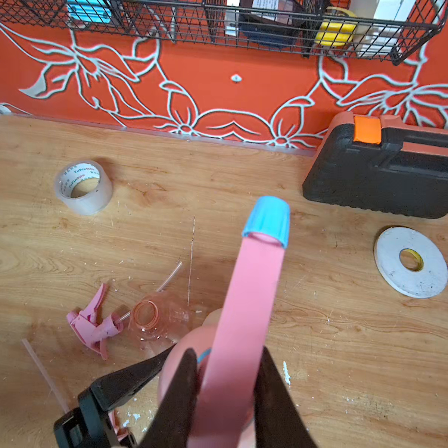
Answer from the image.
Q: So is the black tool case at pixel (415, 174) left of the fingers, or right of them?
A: right
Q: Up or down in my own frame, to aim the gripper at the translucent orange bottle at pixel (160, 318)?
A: down
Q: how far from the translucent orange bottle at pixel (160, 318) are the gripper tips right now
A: 23 centimetres
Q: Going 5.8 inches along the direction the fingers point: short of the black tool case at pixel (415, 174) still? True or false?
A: true
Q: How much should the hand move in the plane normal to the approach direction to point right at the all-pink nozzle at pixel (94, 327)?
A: left by 21 centimetres and down by 23 centimetres
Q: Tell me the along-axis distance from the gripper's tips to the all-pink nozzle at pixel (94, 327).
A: 21 centimetres
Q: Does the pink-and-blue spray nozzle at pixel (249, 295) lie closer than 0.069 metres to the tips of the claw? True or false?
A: true
